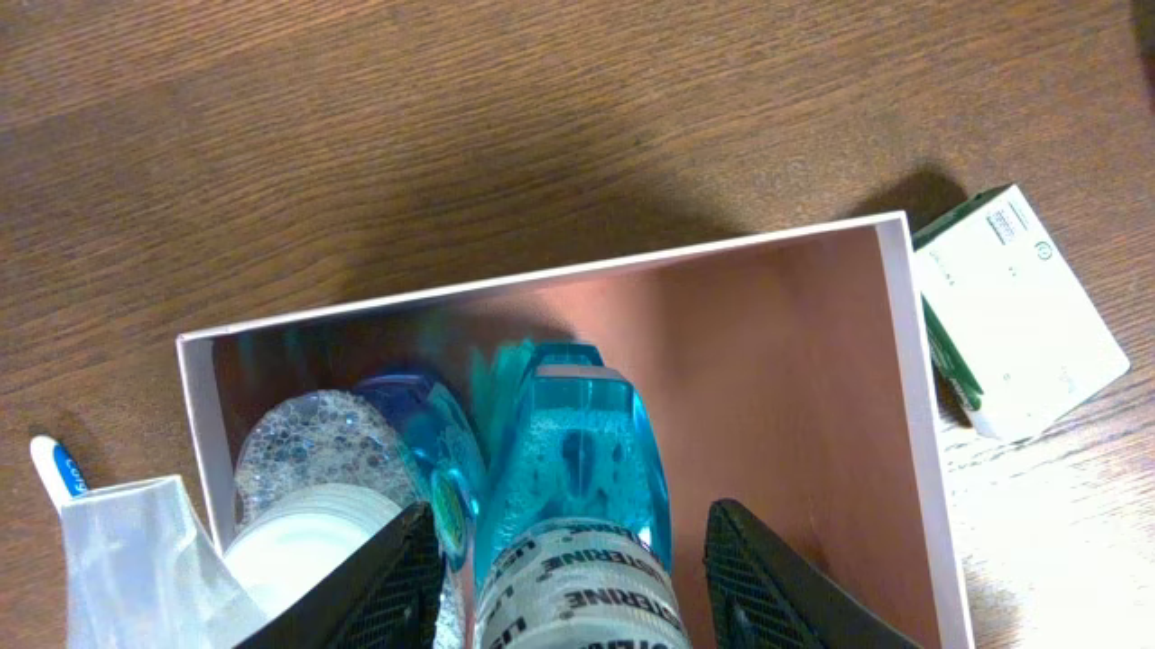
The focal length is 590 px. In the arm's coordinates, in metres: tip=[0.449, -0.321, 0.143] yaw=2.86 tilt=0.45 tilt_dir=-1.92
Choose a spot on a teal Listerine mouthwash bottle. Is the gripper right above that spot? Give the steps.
Teal Listerine mouthwash bottle: pixel (574, 462)
Where the gripper would land: (573, 532)
Error right in the image: about 0.000 m
Error up in the image: about 0.010 m
Image right, in the arm's axes = (cos(yaw), sin(yaw)) = (cos(2.86), sin(2.86)) = (-0.961, 0.278)
Image up, in the arm's axes = (-sin(yaw), cos(yaw)) = (-0.278, -0.961)
Move = error right * image right + error up * image up = 0.000 * (-0.961, 0.278) + 0.010 * (-0.278, -0.961) = (-0.003, -0.010) m
Goal = tip + move = (0.449, -0.321) + (-0.003, -0.010) = (0.446, -0.331) m
Length of the move = sqrt((-0.003)^2 + (-0.010)^2) = 0.010 m
Lined up (within 0.02 m)? 0.010 < 0.02, so yes
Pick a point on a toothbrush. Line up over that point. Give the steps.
Toothbrush: pixel (58, 469)
Where the gripper would land: (573, 532)
Error right in the image: about -0.199 m
Error up in the image: about -0.025 m (as if seen from straight overhead; perspective puts the point's pixel above the landing spot)
Image right, in the arm's axes = (cos(yaw), sin(yaw)) = (cos(2.86), sin(2.86)) = (-0.961, 0.278)
Image up, in the arm's axes = (-sin(yaw), cos(yaw)) = (-0.278, -0.961)
Move = error right * image right + error up * image up = -0.199 * (-0.961, 0.278) + (-0.025) * (-0.278, -0.961) = (0.198, -0.031) m
Goal = tip + move = (0.449, -0.321) + (0.198, -0.031) = (0.647, -0.352) m
Length of the move = sqrt(0.198^2 + (-0.031)^2) = 0.200 m
Lined up to begin with (within 0.02 m)? 0.200 >= 0.02, so no
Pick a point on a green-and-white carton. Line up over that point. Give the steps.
Green-and-white carton: pixel (1024, 348)
Where the gripper would land: (573, 532)
Error right in the image: about 0.175 m
Error up in the image: about 0.026 m
Image right, in the arm's axes = (cos(yaw), sin(yaw)) = (cos(2.86), sin(2.86)) = (-0.961, 0.278)
Image up, in the arm's axes = (-sin(yaw), cos(yaw)) = (-0.278, -0.961)
Move = error right * image right + error up * image up = 0.175 * (-0.961, 0.278) + 0.026 * (-0.278, -0.961) = (-0.175, 0.024) m
Goal = tip + move = (0.449, -0.321) + (-0.175, 0.024) = (0.274, -0.297) m
Length of the move = sqrt((-0.175)^2 + 0.024^2) = 0.177 m
Lined up to begin with (within 0.02 m)? 0.177 >= 0.02, so no
